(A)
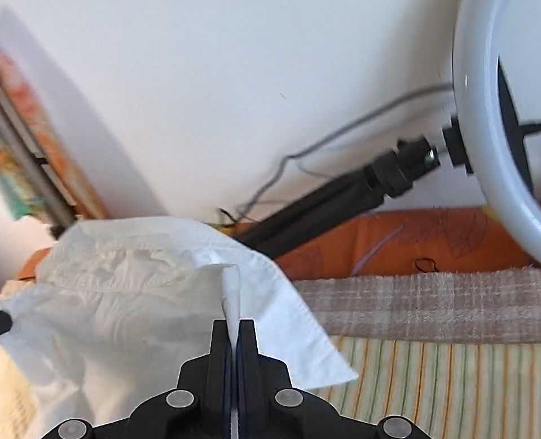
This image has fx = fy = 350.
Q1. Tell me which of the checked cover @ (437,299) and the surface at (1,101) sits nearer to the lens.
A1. checked cover @ (437,299)

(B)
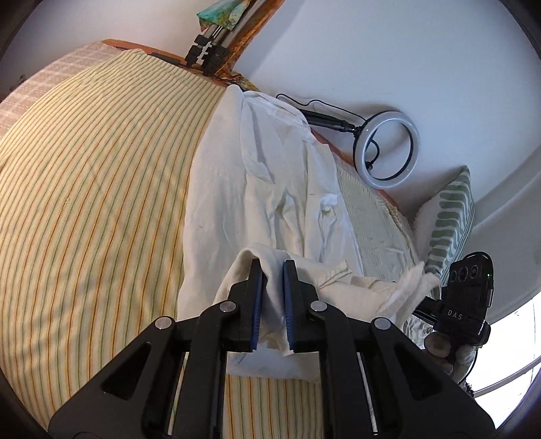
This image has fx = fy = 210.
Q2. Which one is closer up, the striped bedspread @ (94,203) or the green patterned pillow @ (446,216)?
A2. striped bedspread

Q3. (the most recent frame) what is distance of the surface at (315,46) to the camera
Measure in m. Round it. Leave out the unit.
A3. 0.34

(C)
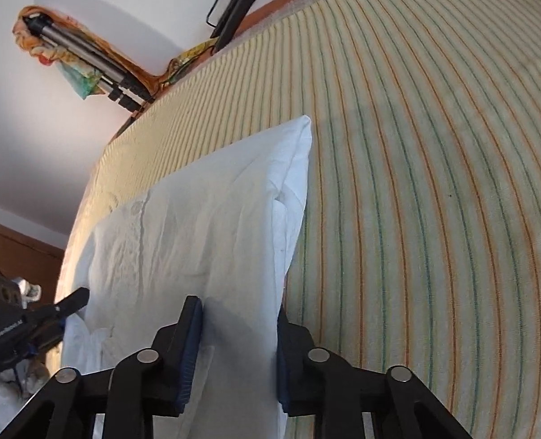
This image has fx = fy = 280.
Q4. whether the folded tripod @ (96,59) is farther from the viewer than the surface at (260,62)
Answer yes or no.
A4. yes

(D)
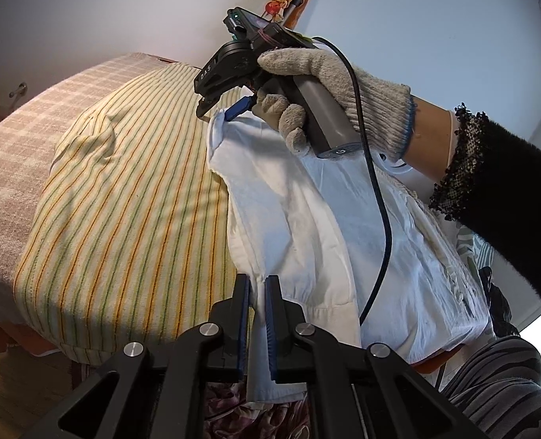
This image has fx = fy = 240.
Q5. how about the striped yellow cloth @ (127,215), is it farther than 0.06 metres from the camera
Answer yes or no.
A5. yes

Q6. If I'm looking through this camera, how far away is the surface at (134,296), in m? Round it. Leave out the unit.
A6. 0.12

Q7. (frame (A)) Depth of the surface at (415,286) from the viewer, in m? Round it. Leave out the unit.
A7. 0.24

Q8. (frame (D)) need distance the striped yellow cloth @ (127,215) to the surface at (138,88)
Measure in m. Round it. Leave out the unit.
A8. 0.26

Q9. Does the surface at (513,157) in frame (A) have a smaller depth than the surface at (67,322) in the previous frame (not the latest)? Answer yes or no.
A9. yes

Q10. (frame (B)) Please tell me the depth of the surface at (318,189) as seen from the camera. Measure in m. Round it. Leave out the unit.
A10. 0.33

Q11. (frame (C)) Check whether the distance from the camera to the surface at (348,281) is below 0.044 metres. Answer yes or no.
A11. no

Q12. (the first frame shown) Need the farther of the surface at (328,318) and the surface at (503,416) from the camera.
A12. surface at (328,318)

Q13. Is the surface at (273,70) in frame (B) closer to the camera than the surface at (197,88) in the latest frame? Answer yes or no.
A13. no

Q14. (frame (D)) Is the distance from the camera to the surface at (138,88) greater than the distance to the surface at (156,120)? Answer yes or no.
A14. yes

